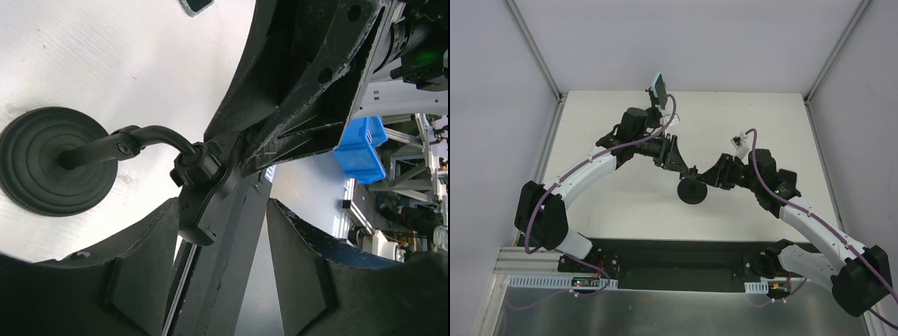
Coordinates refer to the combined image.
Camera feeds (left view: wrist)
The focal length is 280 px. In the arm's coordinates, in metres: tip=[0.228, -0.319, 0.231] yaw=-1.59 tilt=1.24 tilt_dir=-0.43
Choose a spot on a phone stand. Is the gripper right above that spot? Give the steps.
Phone stand: at (52, 161)
Spot straight below the gripper: (207, 204)
Offset right in the picture ≈ -0.025 m
Offset up in the picture ≈ 0.047 m
Picture right, in the arm's axes = (cos(yaw), sin(yaw)) = (cos(-1.59), sin(-1.59)) = (-0.019, -1.000)
Picture up, in the arm's axes = (-sin(yaw), cos(yaw)) = (1.000, -0.019)
Move = offset right × picture right + offset up × picture up = -0.025 × (-0.019, -1.000) + 0.047 × (1.000, -0.019) = (0.047, 0.024) m
New position = tip + move = (0.228, -0.319) + (0.047, 0.024) = (0.275, -0.295) m
Distance to move = √(0.047² + 0.024²) = 0.053 m
Lined up (within 0.02 m)? 0.053 ≥ 0.02, so no
